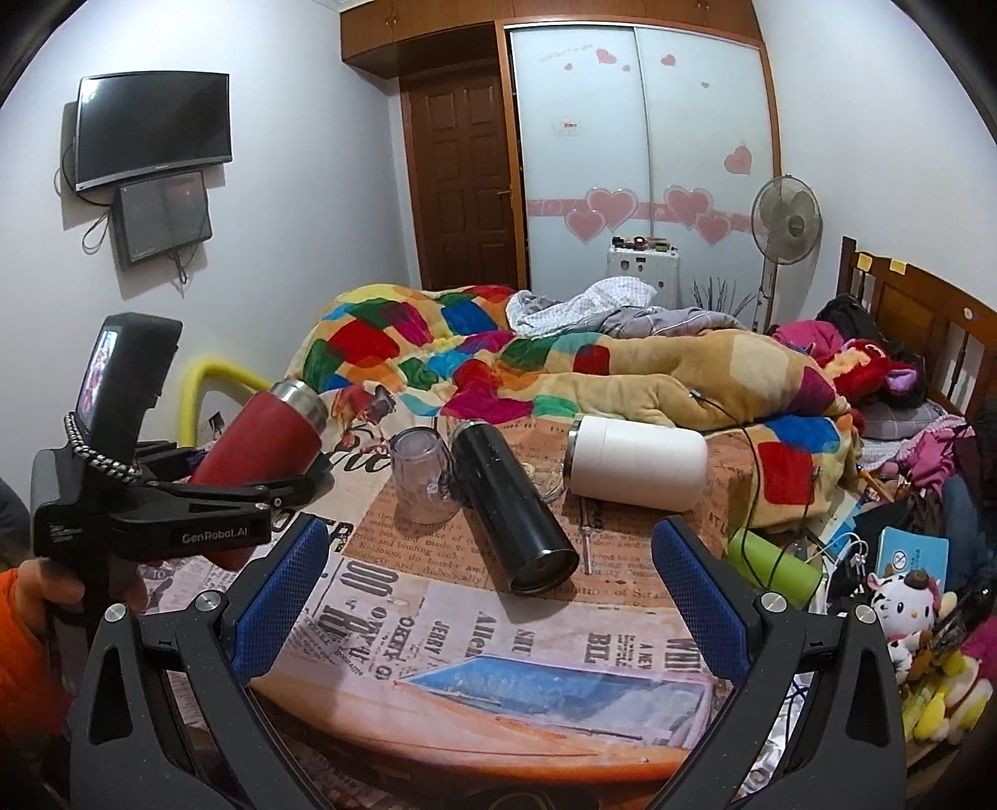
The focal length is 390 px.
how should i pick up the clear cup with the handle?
grip it gently around the body or by its handle, and don't squeeze too hard in case it cracks.

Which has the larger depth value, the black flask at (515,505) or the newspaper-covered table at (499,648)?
black flask

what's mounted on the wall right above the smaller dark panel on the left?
a flat-screen tv is mounted above it.

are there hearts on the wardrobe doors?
yes, the sliding doors are decorated with pink hearts.

